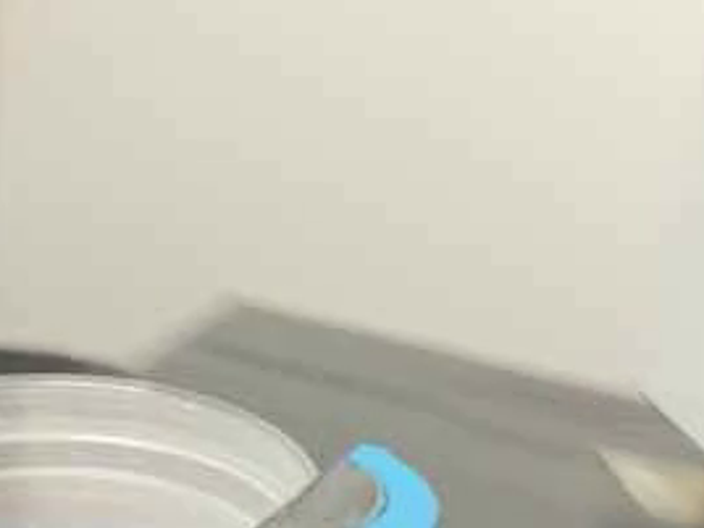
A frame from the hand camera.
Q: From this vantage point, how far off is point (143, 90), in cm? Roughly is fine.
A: 102 centimetres
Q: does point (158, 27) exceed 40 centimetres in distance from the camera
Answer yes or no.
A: yes
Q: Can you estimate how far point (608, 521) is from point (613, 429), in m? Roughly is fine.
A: 0.18 metres
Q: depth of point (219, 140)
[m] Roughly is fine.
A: 1.02 metres
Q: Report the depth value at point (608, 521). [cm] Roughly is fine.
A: 52 centimetres
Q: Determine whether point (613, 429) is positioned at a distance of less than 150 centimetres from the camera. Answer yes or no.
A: yes
